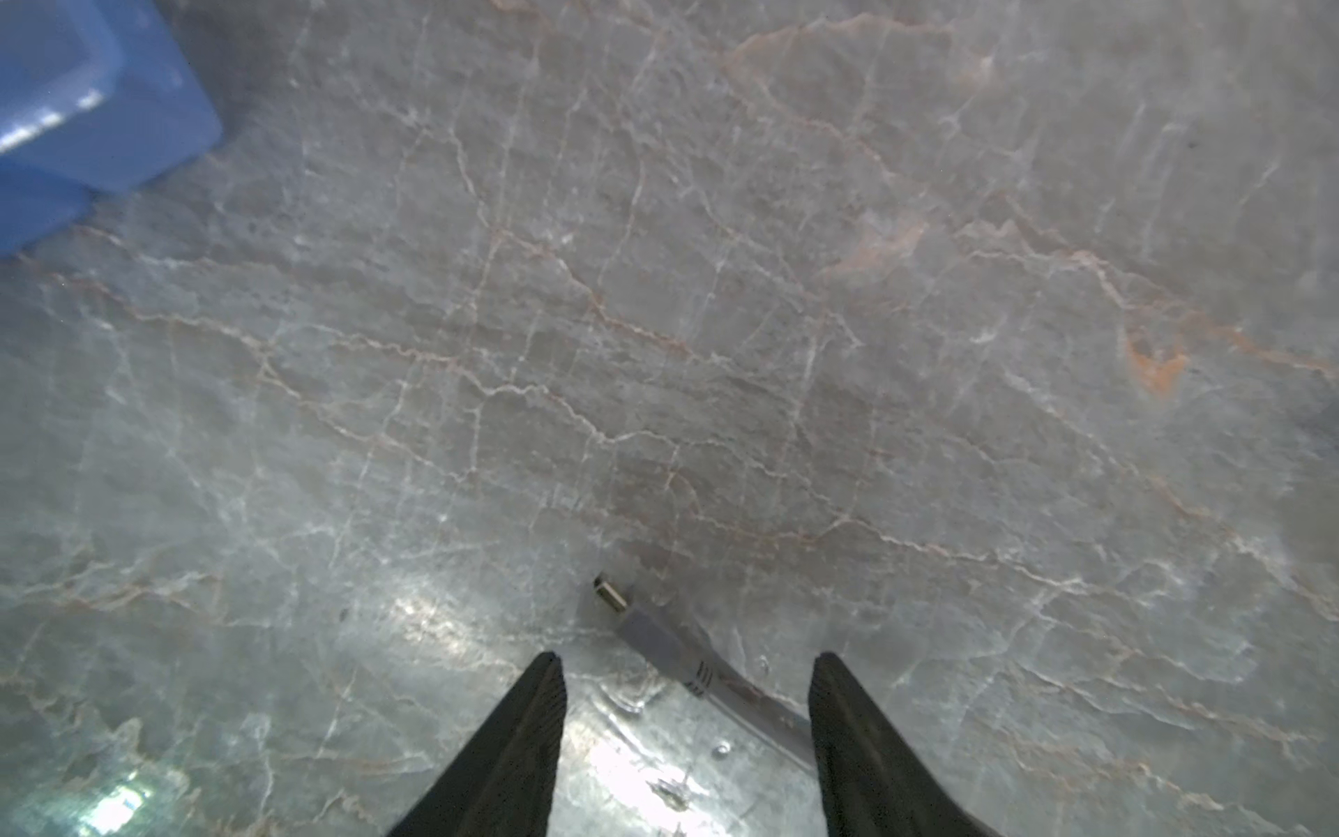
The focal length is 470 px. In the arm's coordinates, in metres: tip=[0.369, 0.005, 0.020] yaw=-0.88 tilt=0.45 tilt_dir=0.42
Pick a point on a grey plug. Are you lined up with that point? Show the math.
Grey plug: at (653, 641)
Where the gripper would land: (674, 646)
Gap right in the picture ≈ -0.005 m
Gap up in the picture ≈ 0.002 m
Picture right, in the arm's axes = (cos(yaw), sin(yaw)) = (cos(-0.88), sin(-0.88)) = (0.637, -0.771)
Picture up, in the arm's axes = (-sin(yaw), cos(yaw)) = (0.771, 0.637)
Move = gap right * picture right + gap up * picture up = -0.005 * (0.637, -0.771) + 0.002 * (0.771, 0.637) = (-0.002, 0.005) m
Goal = tip + move = (0.369, 0.005) + (-0.002, 0.005) = (0.367, 0.010) m
Length of the move = sqrt((-0.002)^2 + 0.005^2) = 0.005 m
Lined up (within 0.02 m)? 0.005 < 0.02, so yes
